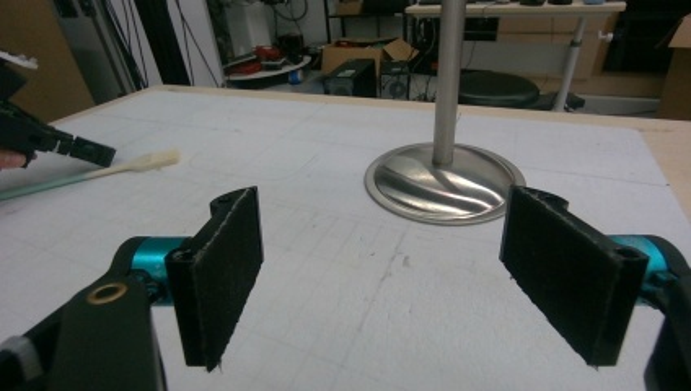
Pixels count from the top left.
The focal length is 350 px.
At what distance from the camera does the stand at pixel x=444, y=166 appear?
Approx. 32.1 centimetres
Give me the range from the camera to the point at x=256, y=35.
Approx. 312.0 centimetres
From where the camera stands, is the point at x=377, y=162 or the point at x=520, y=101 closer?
The point at x=377, y=162
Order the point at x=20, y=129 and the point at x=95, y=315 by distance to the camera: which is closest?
The point at x=95, y=315
